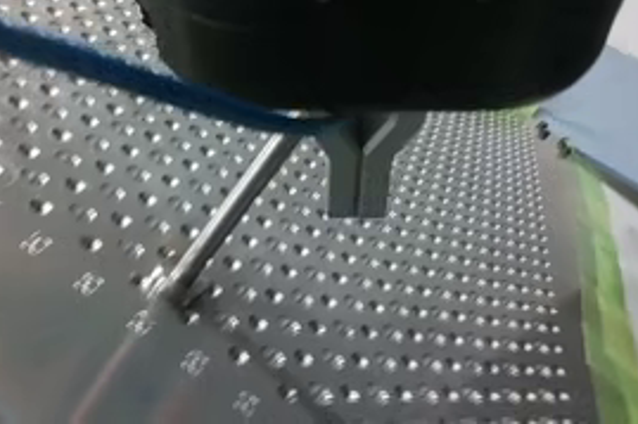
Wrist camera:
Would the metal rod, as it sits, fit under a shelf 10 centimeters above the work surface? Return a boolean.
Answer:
true
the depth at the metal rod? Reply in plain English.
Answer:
I'd estimate 23.7 centimeters.
